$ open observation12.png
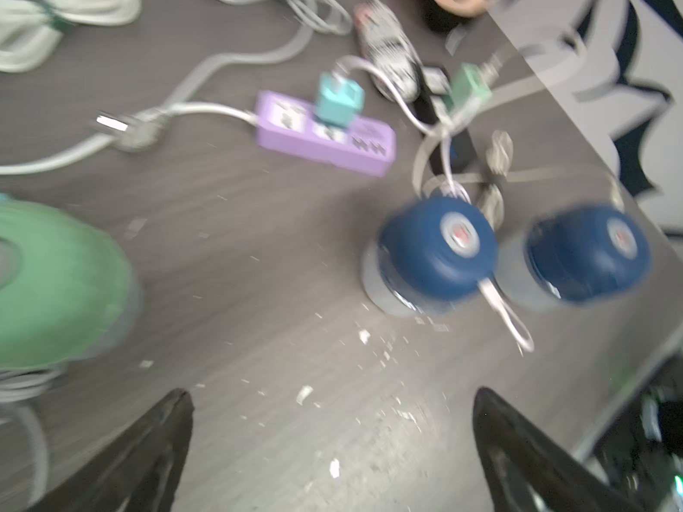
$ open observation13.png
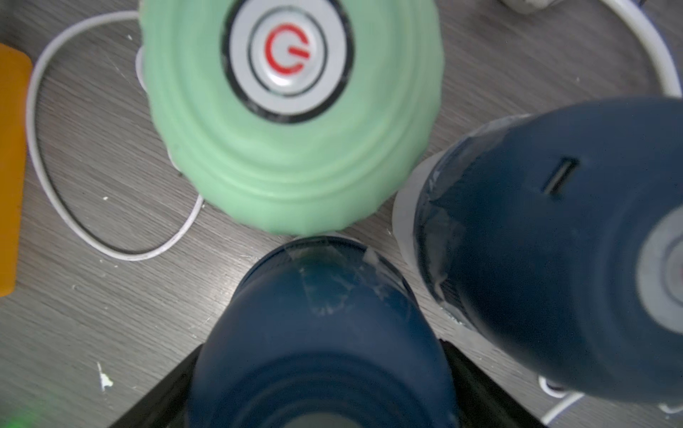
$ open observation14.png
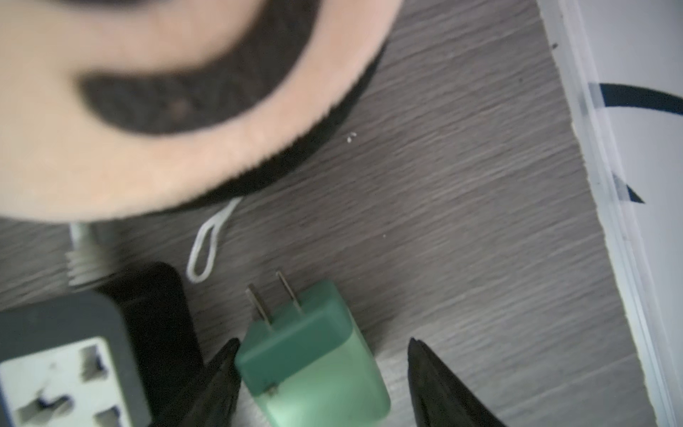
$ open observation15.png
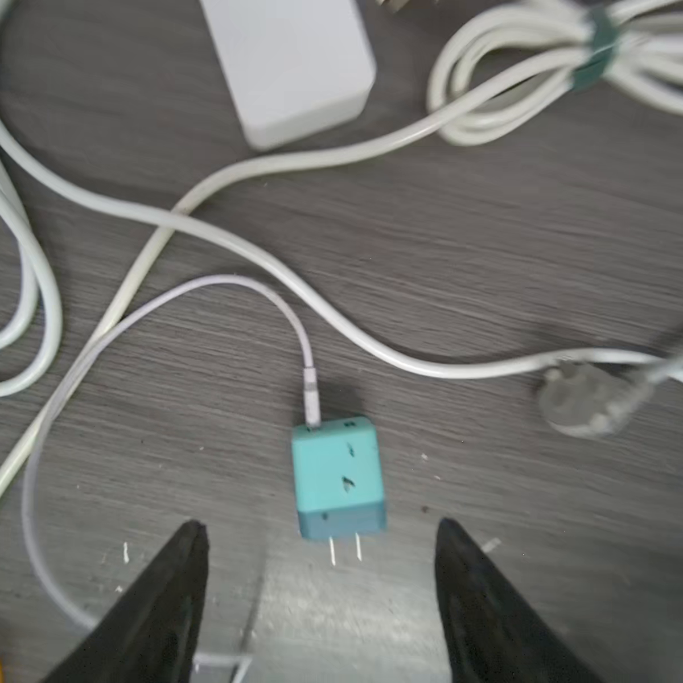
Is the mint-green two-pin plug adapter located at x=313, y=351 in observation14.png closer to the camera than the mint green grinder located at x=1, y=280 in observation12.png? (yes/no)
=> yes
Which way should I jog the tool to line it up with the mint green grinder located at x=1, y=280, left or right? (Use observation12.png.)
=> left
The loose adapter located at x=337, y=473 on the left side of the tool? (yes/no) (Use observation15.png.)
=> no
